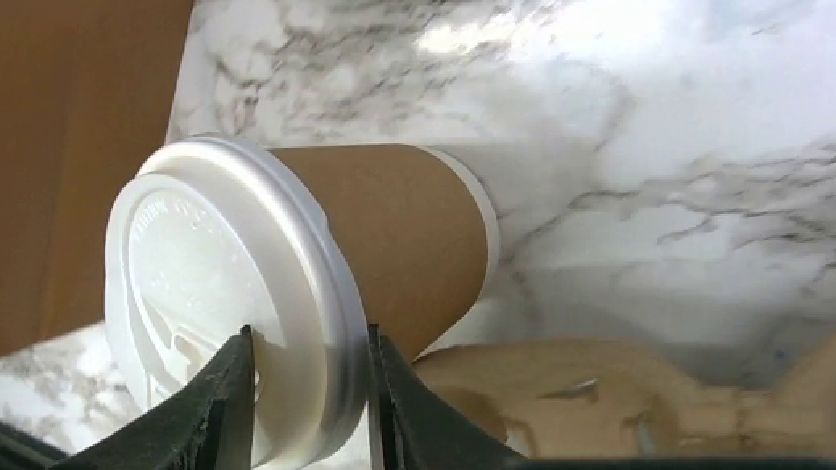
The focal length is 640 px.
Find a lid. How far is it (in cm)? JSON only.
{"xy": [223, 248], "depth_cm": 14.2}
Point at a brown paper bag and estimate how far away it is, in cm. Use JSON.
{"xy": [4, 16], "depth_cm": 20.4}
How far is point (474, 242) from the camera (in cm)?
19.7
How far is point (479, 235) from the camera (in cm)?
20.1
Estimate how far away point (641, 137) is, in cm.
18.4
